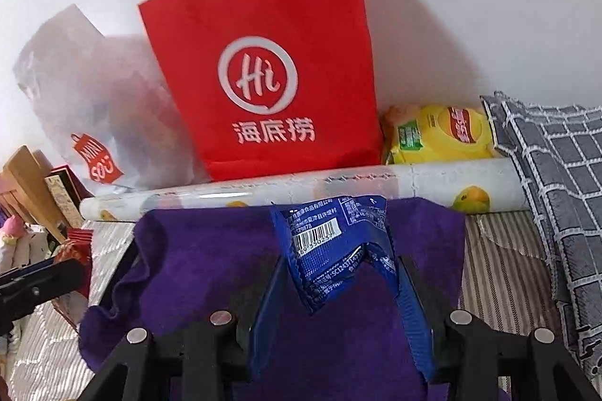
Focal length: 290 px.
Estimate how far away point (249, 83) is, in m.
0.270
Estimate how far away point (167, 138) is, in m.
0.343
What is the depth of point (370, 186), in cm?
28.4
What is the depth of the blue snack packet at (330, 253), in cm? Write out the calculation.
Actual size ≈ 4.1 cm
Opposite edges: (287, 262), (390, 242)
Apparent size = sqrt((390 - 287)^2 + (262 - 242)^2) = 105 px
Distance = focal length * actual size / apparent size = 290 * 4.1 / 105 = 11.3 cm
